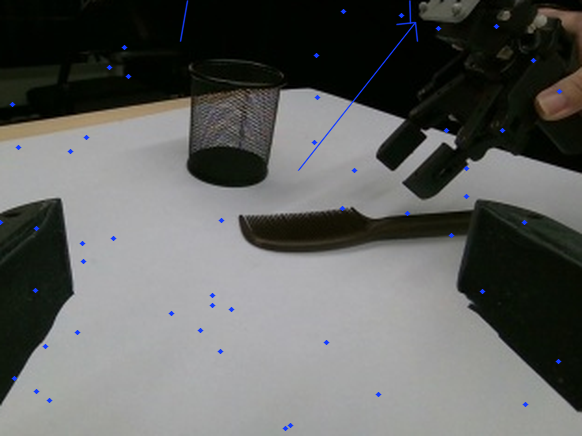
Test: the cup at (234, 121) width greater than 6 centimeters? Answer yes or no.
Yes.

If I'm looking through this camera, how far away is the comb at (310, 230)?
About 32.3 centimeters from the camera.

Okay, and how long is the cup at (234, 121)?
Roughly 12.8 centimeters.

